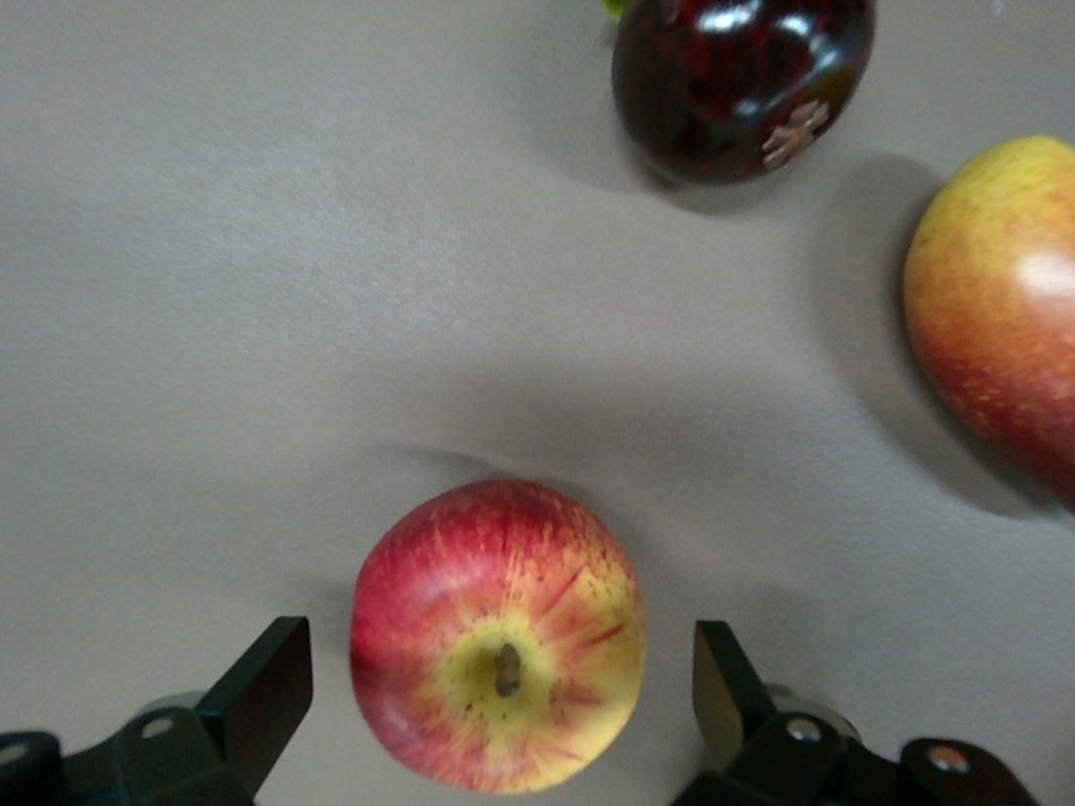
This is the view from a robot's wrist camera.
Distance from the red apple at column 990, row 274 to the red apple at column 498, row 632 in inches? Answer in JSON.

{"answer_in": 5.7}

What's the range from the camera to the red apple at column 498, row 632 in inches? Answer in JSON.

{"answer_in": 5.5}

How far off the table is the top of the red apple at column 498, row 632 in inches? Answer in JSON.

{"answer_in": 2.5}

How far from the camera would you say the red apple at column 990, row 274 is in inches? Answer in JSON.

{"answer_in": 6.2}

